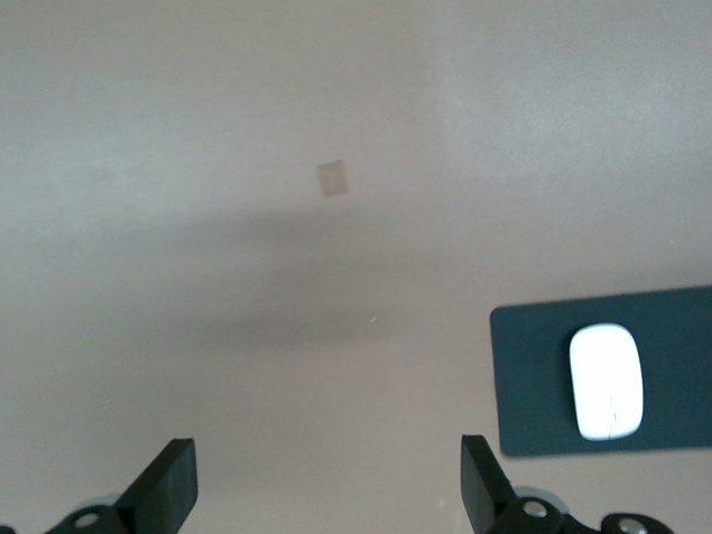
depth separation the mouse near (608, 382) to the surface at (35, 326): 7.8 cm
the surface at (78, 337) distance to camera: 47.2 cm
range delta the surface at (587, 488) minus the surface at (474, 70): 6.7 cm
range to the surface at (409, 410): 44.4 cm
